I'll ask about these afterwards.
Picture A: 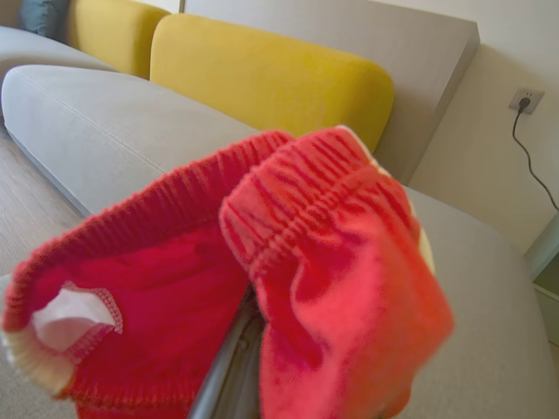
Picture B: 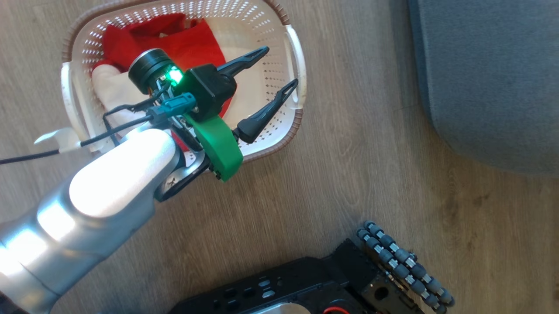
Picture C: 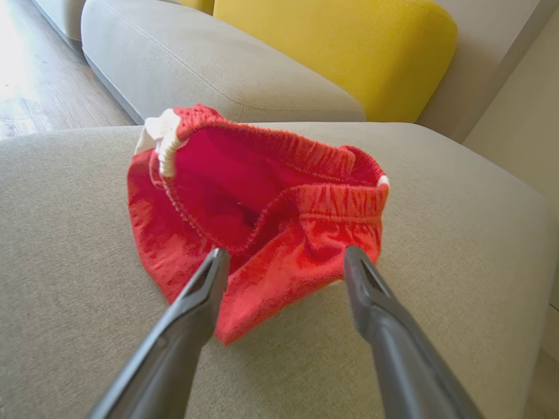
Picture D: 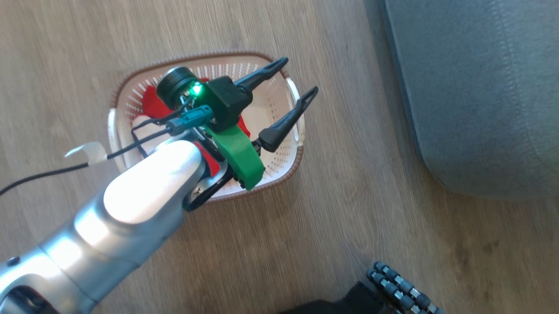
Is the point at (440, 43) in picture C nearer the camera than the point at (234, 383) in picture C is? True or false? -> false
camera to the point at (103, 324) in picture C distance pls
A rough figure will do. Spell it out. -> fifteen centimetres
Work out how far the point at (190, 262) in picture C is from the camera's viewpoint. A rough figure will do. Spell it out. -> sixteen centimetres
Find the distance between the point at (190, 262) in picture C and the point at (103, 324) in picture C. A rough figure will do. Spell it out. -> six centimetres
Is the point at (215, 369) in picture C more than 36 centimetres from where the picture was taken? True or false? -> false
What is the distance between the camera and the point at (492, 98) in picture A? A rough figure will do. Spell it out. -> ninety-two centimetres
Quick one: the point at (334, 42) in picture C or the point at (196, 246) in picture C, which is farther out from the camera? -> the point at (334, 42) in picture C
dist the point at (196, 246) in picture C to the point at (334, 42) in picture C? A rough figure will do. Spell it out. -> ninety-eight centimetres
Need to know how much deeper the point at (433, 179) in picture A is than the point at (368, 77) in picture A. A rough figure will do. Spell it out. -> thirty-one centimetres
